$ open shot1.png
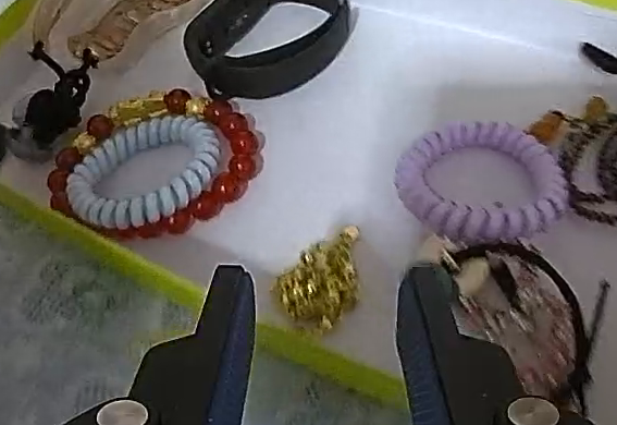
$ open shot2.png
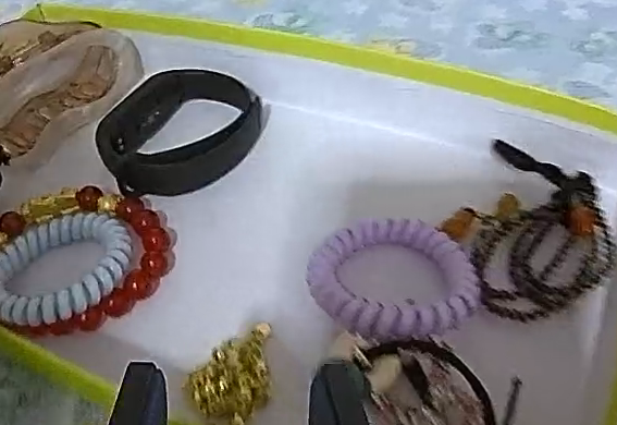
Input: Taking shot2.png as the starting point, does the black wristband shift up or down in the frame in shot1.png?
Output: up
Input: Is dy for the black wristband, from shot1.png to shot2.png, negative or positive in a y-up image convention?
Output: negative
